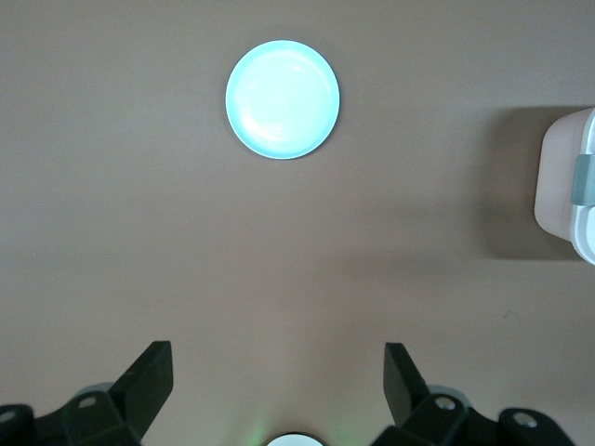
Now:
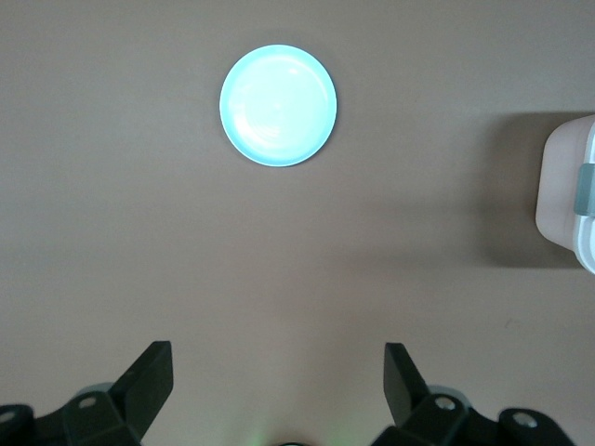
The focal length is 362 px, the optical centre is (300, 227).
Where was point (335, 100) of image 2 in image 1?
[337, 94]
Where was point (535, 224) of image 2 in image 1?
[534, 215]
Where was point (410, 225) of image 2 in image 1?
[411, 217]
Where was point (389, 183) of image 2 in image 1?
[390, 176]
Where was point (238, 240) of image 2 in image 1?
[243, 231]
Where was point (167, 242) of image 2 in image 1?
[174, 233]
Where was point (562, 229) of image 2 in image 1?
[560, 219]
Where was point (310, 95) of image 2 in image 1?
[314, 89]
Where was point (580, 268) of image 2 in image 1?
[578, 259]
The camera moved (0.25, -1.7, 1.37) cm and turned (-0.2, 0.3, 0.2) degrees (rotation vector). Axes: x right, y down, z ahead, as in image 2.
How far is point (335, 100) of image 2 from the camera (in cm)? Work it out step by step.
In image 1: (337, 94)
Lens distortion: small
With the camera's turn undone = (337, 94) rotated by (0.2, -0.3, -0.2) degrees = (335, 93)
Disparity in y = 93 - 100 = -7 px, too small to triangulate
Depth by eye ≈ 57.0 cm
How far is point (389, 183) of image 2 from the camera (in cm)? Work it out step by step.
In image 1: (390, 176)
Lens distortion: small
With the camera's turn undone = (390, 176) rotated by (0.2, -0.3, -0.2) degrees = (388, 174)
Disparity in y = 174 - 183 = -9 px, too small to triangulate
Depth by eye ≈ 60.2 cm
